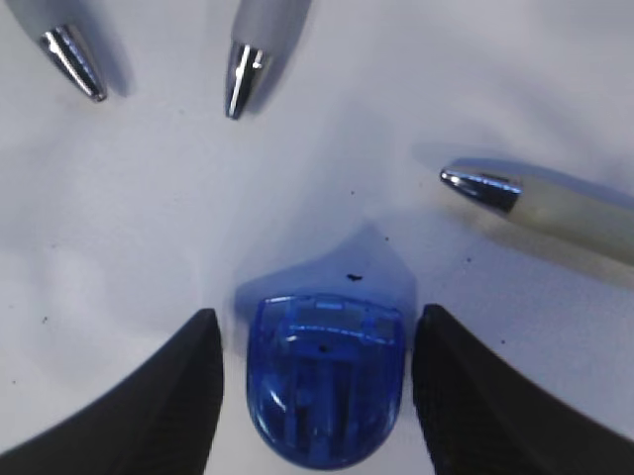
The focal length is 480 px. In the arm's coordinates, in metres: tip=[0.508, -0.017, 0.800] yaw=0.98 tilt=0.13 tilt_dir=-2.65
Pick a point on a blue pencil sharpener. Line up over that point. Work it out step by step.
Blue pencil sharpener: at (327, 380)
Where the gripper would land: (314, 320)
Gap right in the image ~ 0.005 m
Gap up in the image ~ -0.009 m
Image right, in the arm's axes = (cos(yaw), sin(yaw)) = (cos(0.98), sin(0.98)) = (0.557, 0.830)
Image up, in the arm's axes = (-sin(yaw), cos(yaw)) = (-0.830, 0.557)
Move = gap right * image right + gap up * image up = 0.005 * (0.557, 0.830) + (-0.009) * (-0.830, 0.557) = (0.010, -0.001) m
Goal = tip + move = (0.508, -0.017) + (0.010, -0.001) = (0.518, -0.018) m
Length of the move = sqrt(0.010**2 + (-0.001)**2) = 0.010 m
Lined up already (within 0.02 m)? 0.010 < 0.02, so yes
